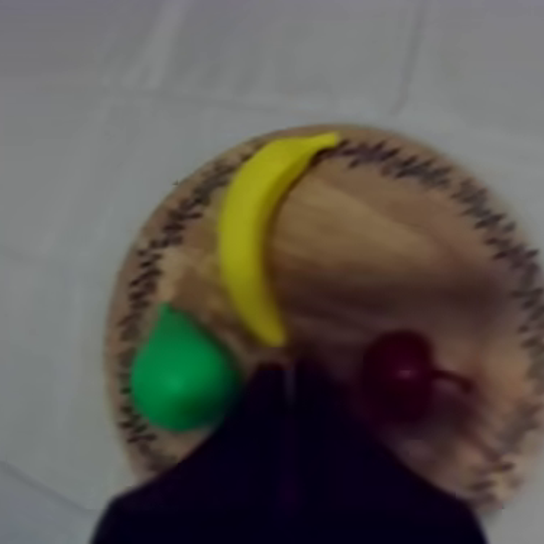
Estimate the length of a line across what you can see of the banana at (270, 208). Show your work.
Real size ≈ 12.6 cm
Endpoints: (241, 319), (290, 137)
Apparent size = sqrt((290 - 241)^2 + (319 - 137)^2) = 188 px
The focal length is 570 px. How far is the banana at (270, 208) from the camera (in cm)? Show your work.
Distance from the camera = focal length * real size / apparent size = 570 * 12.6 / 188 = 38.2 cm
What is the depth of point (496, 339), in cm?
34.0
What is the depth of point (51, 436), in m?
0.392
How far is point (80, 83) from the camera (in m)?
0.466
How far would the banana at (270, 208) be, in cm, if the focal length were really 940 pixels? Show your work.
Distance from the camera = focal length * real size / apparent size = 940 * 12.6 / 188 = 63.0 cm
